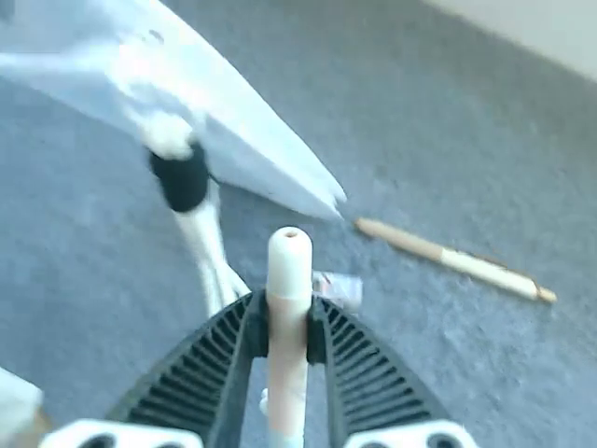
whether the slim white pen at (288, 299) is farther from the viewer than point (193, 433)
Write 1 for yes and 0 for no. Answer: 1
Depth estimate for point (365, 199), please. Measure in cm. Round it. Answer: The depth is 33 centimeters.
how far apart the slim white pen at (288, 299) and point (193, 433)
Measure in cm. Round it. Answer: My estimate is 5 centimeters.
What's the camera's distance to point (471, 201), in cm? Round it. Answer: It's 33 centimeters away.
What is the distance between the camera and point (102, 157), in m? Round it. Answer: Depth: 0.34 meters.
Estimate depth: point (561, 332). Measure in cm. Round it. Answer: Maybe 28 centimeters.
